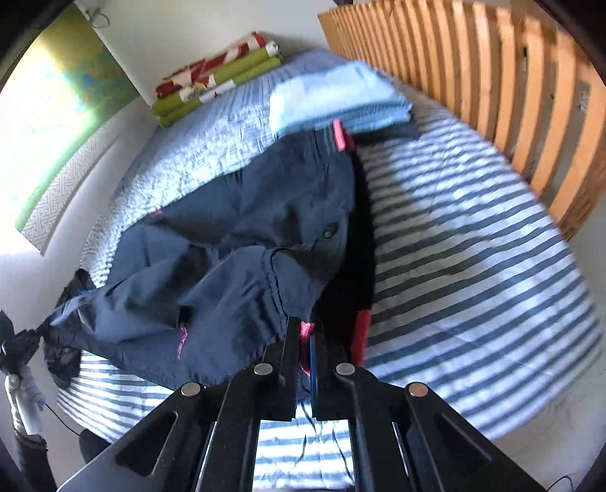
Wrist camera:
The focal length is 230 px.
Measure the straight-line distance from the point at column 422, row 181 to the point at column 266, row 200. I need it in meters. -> 0.224 meters
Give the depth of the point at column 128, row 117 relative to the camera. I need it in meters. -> 1.147 meters
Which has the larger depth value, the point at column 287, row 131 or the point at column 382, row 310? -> The point at column 287, row 131
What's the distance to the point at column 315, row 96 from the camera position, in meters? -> 0.369 meters
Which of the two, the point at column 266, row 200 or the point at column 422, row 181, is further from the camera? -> The point at column 266, row 200
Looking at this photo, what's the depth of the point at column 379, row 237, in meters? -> 0.260 meters
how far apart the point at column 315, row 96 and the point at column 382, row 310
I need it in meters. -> 0.399 meters
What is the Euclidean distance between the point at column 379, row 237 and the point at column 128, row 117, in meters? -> 1.968 meters
